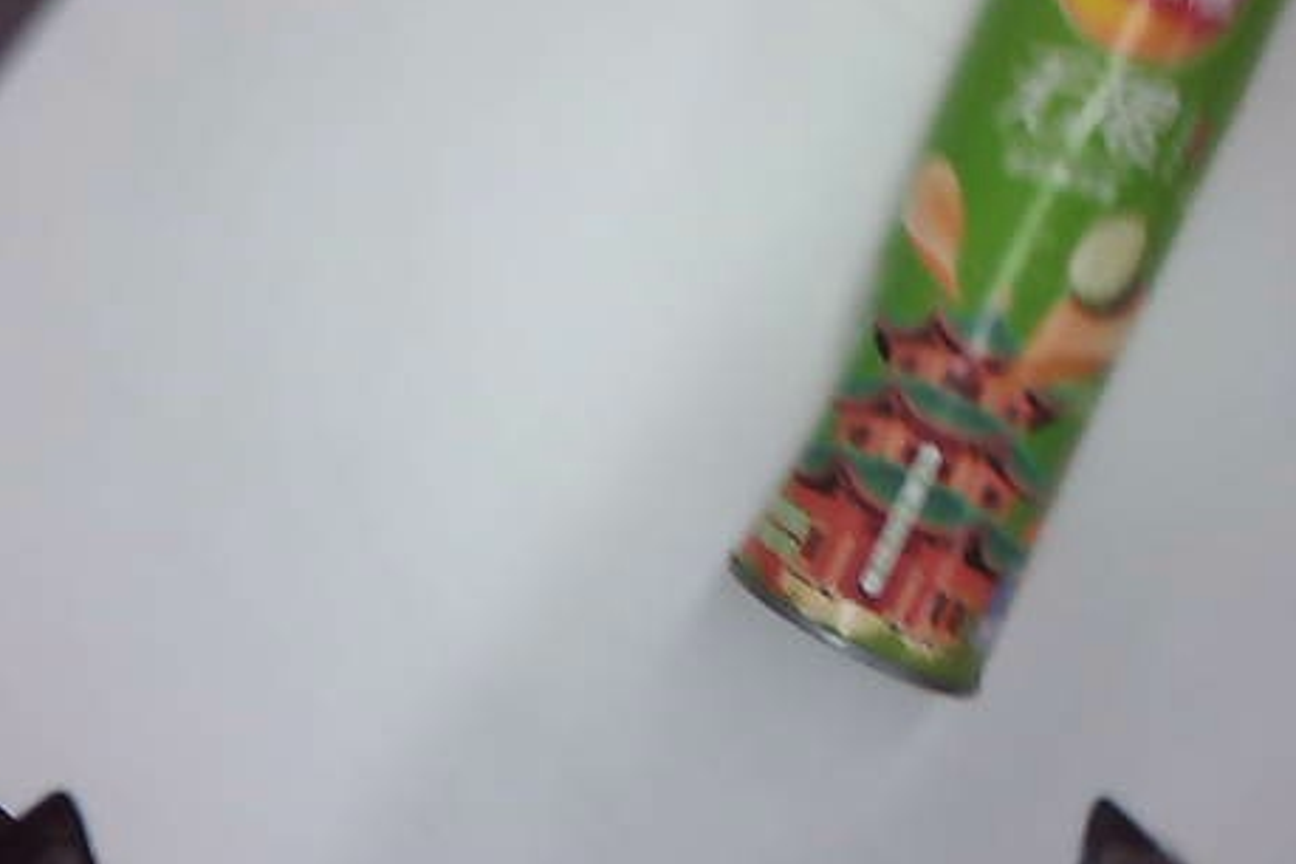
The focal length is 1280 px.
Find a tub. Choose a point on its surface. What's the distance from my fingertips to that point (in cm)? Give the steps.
Where the fingertips would meet: pixel (573, 844), depth: about 9.5 cm
Tub: pixel (1043, 216), depth: about 28.2 cm
Ahead = object depth - fingertip depth = 28.2 - 9.5 = 18.7 cm
Right of the fingertips: about 8.5 cm
Down from the fingertips: about -6.3 cm
Straight-line distance = sqrt(ahead^2 + right^2 + down^2) = sqrt(18.7^2 + 8.5^2 + (-6.3)^2) = 21.5 cm
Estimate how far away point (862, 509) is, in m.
0.29
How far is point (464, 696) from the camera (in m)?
0.37
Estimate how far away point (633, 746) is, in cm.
36.4
